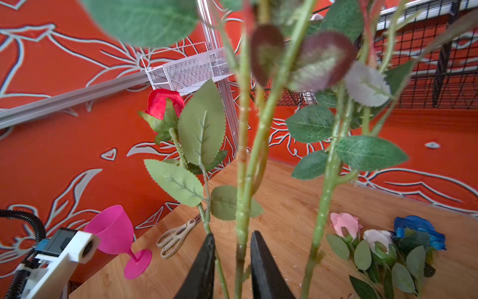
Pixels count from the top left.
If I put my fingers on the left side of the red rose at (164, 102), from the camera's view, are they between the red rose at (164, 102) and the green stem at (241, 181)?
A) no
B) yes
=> A)
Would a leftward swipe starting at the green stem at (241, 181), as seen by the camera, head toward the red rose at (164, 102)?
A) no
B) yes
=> B)
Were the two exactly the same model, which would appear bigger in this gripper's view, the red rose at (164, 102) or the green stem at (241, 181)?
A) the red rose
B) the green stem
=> B)
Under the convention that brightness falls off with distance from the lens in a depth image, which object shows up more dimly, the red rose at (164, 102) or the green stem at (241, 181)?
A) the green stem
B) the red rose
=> B)
